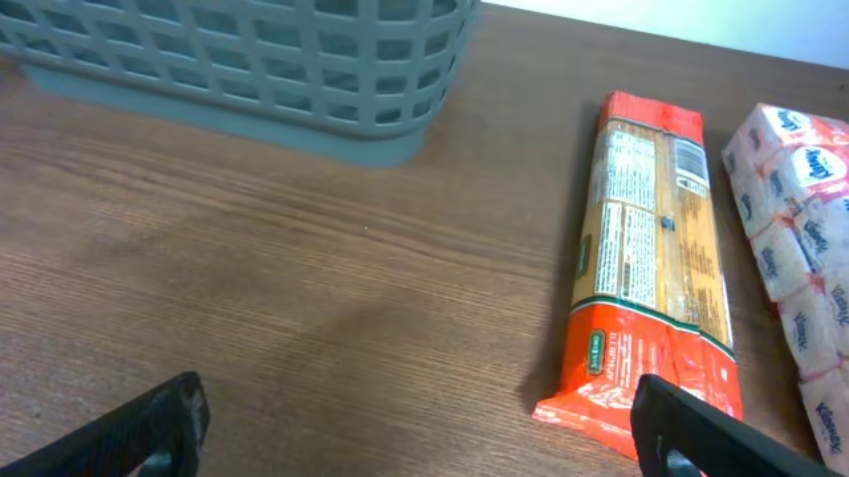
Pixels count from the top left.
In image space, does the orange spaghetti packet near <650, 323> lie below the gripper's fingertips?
No.
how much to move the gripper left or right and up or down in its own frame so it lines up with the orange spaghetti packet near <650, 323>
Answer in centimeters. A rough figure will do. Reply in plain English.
The alignment correction needed for the orange spaghetti packet near <650, 323> in the gripper's frame is 12 cm to the right and 6 cm down.
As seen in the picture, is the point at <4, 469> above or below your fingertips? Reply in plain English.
In the picture, the point at <4, 469> is below the fingertips.
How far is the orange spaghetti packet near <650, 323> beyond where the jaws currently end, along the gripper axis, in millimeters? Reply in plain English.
Ignoring sideways offset, the orange spaghetti packet near <650, 323> is ahead of the fingertips along the tool axis by 107 mm.
